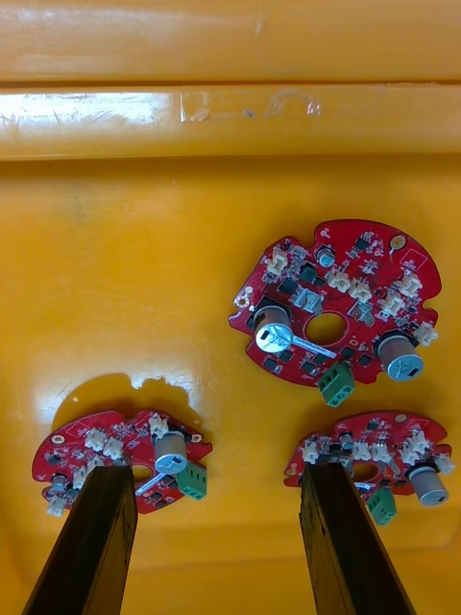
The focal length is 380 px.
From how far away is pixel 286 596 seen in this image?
25.0cm

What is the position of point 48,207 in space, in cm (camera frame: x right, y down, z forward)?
(-7.1, -3.8, 15.5)

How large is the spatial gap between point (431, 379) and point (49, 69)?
0.710 ft

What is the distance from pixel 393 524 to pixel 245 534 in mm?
101

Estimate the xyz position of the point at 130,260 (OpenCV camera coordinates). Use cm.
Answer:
(-4.0, -1.6, 16.6)

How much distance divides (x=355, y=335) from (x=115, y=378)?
12.0 centimetres

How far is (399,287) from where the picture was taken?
160 millimetres

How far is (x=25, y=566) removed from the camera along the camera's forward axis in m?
0.249

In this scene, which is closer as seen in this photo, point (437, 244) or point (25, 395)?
point (437, 244)

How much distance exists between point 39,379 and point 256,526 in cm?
16.9

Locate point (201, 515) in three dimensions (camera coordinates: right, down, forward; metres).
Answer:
(-0.013, 0.139, 0.239)

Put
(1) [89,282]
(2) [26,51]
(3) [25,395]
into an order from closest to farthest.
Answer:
(2) [26,51] → (1) [89,282] → (3) [25,395]

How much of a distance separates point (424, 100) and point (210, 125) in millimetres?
51

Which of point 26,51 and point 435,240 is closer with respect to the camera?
point 26,51

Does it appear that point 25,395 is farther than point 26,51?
Yes

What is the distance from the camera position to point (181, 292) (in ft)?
0.570

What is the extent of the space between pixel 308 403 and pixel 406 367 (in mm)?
57

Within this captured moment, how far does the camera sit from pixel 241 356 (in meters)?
0.190

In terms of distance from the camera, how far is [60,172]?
0.490ft

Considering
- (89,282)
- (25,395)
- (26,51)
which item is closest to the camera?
(26,51)

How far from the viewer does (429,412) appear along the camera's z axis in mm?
214

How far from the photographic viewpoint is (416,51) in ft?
0.274

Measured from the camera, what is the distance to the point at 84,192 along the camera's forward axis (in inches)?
6.03
